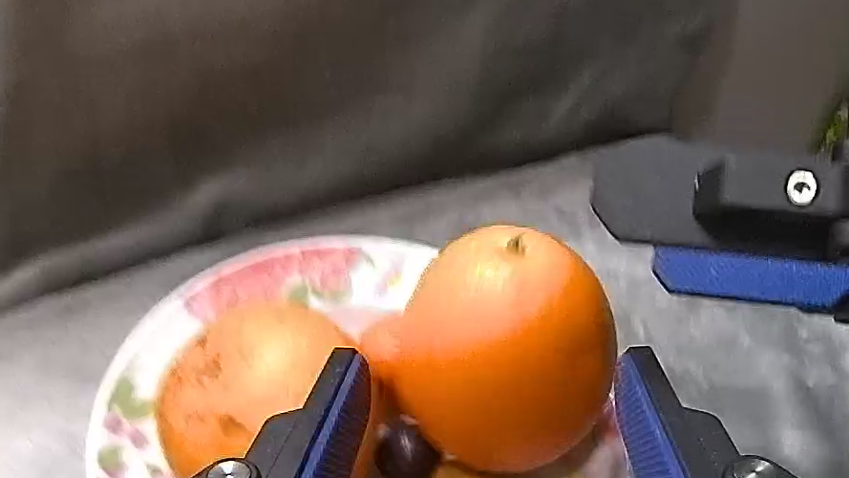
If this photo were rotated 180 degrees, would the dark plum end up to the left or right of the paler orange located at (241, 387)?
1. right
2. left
2.

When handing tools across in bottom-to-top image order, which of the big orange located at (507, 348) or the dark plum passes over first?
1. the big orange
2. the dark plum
2.

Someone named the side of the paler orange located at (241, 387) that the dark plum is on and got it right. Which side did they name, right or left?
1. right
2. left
1.

